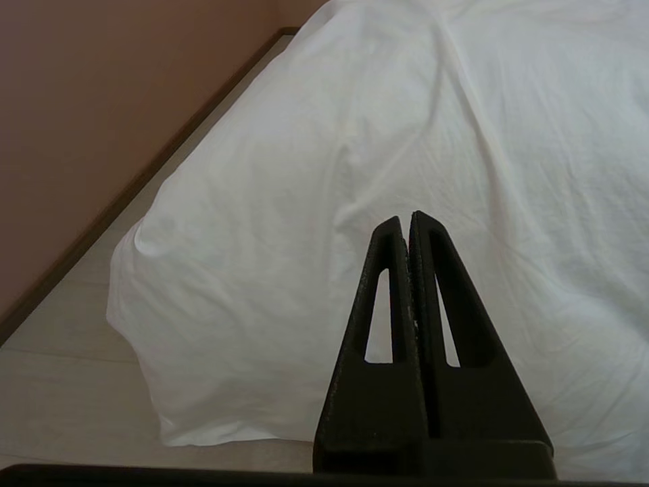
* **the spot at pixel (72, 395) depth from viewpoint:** 863 millimeters
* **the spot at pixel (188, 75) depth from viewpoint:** 1638 millimeters
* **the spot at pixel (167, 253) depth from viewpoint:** 437 millimeters
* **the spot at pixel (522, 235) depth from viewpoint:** 356 millimeters
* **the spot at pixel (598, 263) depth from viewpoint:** 344 millimeters
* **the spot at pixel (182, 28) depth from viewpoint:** 1597 millimeters
